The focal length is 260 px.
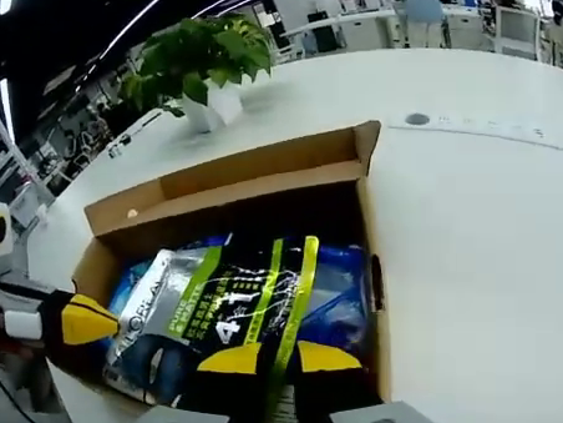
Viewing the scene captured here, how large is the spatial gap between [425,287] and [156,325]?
203mm

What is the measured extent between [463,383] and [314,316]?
0.12 m

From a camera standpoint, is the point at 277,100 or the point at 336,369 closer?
the point at 336,369

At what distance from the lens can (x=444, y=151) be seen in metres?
0.28

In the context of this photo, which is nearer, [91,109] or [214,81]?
[214,81]

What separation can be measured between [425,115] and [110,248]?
18.81 inches

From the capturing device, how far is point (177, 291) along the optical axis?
173mm

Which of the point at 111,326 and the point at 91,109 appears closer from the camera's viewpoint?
the point at 111,326

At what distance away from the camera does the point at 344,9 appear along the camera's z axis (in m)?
3.87

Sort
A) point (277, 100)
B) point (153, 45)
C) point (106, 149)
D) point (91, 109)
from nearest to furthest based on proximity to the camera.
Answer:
point (153, 45)
point (277, 100)
point (106, 149)
point (91, 109)

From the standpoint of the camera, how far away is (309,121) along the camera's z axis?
456 millimetres

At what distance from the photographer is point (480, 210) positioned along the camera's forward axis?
20.4 centimetres

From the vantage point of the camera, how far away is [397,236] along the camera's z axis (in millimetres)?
222

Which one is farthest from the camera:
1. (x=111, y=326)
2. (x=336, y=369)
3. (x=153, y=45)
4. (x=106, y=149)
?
(x=106, y=149)

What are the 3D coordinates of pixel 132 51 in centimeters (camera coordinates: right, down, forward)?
(-338.6, -376.2, 452.7)

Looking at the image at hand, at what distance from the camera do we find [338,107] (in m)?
0.46

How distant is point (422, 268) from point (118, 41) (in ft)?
22.20

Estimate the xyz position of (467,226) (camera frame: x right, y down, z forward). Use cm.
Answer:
(17.2, 1.1, 19.8)

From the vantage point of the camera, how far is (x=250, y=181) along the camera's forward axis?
12.88 inches

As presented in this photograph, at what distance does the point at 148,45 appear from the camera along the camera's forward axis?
417mm

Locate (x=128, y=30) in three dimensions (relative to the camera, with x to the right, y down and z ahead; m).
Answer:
(-3.381, -4.162, 4.125)

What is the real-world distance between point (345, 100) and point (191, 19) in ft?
1.21

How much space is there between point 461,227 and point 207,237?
0.23 metres
